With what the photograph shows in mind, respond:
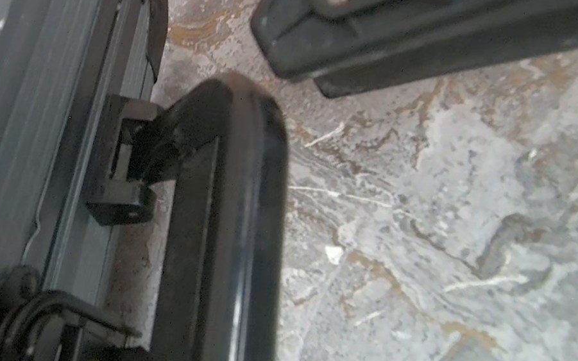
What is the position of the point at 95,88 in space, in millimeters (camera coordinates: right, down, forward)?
(-56, -26, 118)

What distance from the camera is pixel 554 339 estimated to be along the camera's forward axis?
0.152m

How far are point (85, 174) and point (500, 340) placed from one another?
0.130 meters

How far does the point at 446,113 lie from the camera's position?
186mm

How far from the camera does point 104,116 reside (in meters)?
0.119

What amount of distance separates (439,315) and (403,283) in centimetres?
1.3

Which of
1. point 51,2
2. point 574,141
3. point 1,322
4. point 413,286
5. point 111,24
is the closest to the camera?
point 1,322

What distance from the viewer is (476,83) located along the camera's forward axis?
0.192 meters

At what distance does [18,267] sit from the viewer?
8.1 centimetres

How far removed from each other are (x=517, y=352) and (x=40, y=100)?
5.86 inches

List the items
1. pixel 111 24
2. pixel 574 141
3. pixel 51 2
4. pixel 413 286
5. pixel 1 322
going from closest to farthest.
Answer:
pixel 1 322, pixel 51 2, pixel 111 24, pixel 413 286, pixel 574 141

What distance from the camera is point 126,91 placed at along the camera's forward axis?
14.0 cm

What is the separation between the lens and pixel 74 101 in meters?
0.106

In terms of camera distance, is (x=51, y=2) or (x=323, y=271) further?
(x=323, y=271)

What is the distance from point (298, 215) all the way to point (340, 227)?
1.5cm

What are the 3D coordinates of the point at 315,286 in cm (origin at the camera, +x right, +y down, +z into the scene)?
(0.7, 3.4, 15.3)

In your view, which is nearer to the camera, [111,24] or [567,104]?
[111,24]

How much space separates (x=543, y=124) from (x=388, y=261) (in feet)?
0.238

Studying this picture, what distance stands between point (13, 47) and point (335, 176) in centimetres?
12.0

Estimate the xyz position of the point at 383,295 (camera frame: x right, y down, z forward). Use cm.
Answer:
(2.8, 3.5, 15.4)

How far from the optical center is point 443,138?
18.1 centimetres

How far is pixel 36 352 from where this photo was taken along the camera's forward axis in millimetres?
73

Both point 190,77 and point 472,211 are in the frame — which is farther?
point 190,77
